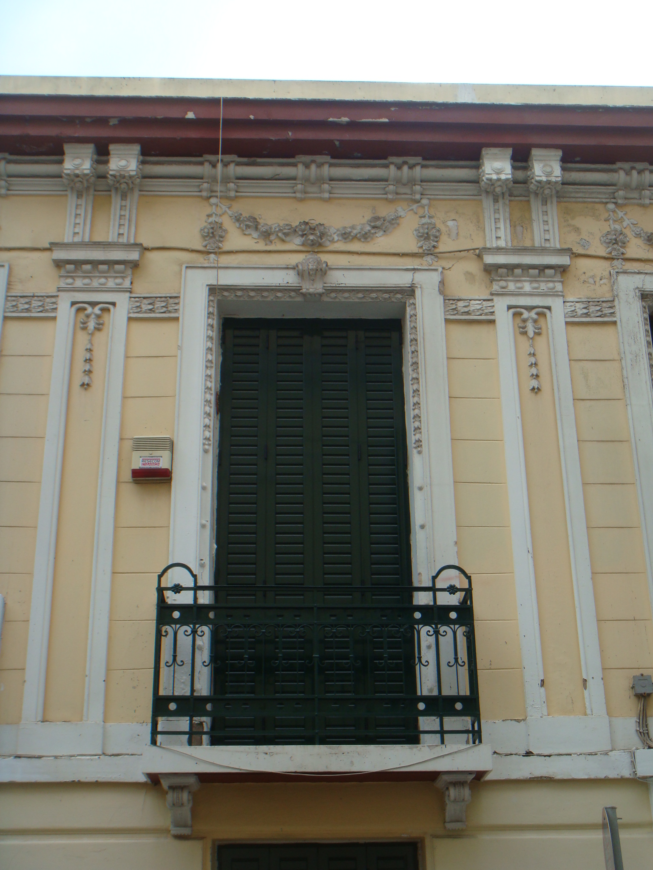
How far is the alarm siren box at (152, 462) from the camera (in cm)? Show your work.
Endpoints: (153, 436), (153, 482)
Physical size ≈ 32.8 cm
Size in pixels = 482 - 436 = 46 px
Focal length ≈ 920 px
Depth = focal length × physical size / size in pixels = 920 × 32.8 / 46 = 656.0 cm
